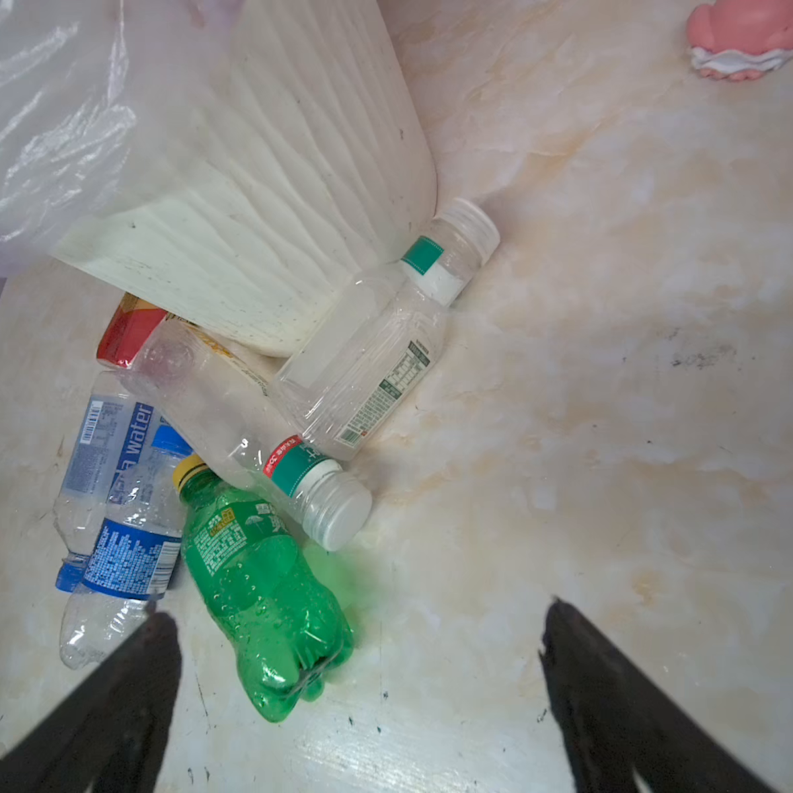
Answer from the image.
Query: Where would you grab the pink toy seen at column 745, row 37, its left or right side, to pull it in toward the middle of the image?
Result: Left.
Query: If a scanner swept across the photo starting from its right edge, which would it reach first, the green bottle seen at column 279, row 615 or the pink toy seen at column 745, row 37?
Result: The pink toy.
